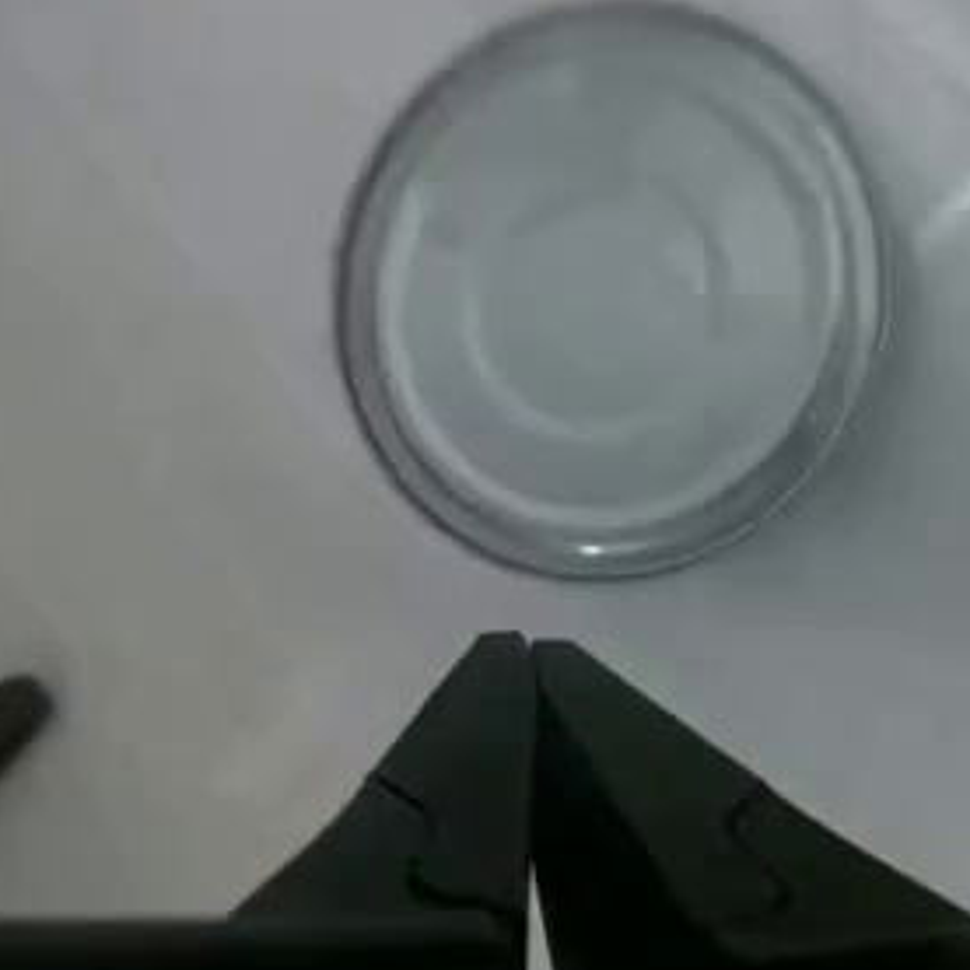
The silver-lidded can has a depth from the camera of 16.9 cm.
Width-wise, the silver-lidded can comes in at 8.5 cm.
